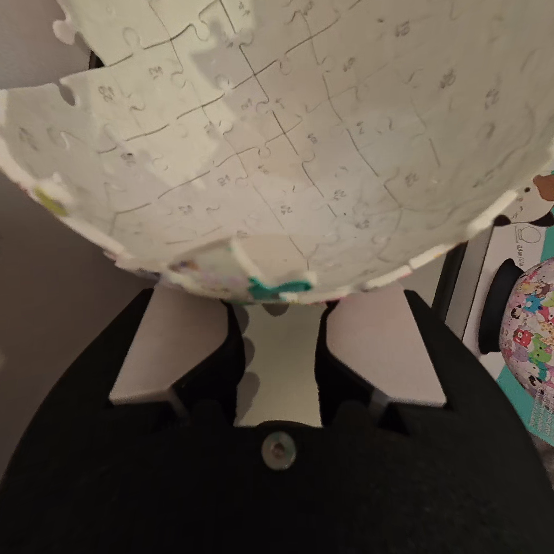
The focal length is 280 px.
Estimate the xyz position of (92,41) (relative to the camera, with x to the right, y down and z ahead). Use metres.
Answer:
(-0.060, -0.077, 0.087)

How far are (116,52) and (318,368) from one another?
124 mm

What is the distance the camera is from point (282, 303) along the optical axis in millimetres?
168

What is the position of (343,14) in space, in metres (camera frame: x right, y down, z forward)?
(0.024, -0.094, 0.093)

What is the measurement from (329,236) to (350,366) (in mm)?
48

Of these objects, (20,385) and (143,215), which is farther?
(20,385)

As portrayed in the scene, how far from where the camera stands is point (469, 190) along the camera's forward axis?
0.218ft

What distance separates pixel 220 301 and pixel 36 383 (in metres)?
0.102

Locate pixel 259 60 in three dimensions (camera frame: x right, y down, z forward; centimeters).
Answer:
(-0.7, -8.9, 10.9)

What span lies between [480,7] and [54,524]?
14.3cm

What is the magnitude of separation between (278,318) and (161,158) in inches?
4.11

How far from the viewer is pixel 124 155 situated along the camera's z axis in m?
0.097

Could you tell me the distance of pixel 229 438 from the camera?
5.3 cm

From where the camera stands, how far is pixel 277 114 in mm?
118

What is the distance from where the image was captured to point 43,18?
3.75 inches

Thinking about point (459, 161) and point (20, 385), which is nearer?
point (459, 161)

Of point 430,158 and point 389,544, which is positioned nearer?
point 389,544

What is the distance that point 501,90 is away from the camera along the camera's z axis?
0.068 m

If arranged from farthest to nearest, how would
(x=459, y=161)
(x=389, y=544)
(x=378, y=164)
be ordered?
(x=378, y=164) → (x=459, y=161) → (x=389, y=544)

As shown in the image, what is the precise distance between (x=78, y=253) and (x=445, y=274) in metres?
0.245

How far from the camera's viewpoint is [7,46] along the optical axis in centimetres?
9.4

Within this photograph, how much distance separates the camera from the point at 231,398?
166 mm

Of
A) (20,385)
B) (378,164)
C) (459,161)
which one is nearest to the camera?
(459,161)
